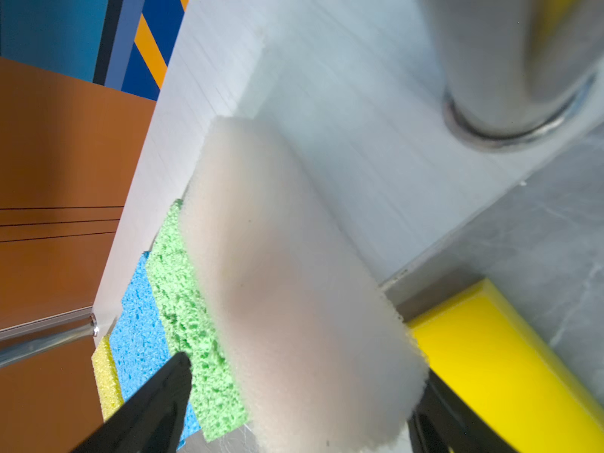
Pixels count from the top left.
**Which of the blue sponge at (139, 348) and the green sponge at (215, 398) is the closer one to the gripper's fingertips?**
green sponge

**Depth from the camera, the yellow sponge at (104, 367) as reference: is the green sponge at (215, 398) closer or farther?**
closer

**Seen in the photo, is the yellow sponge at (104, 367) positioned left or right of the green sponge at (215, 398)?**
left

